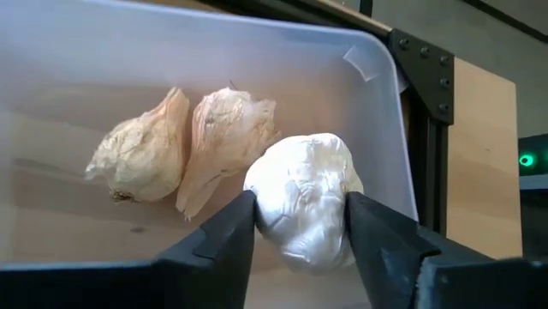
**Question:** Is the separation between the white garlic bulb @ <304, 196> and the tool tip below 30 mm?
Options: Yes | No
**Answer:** Yes

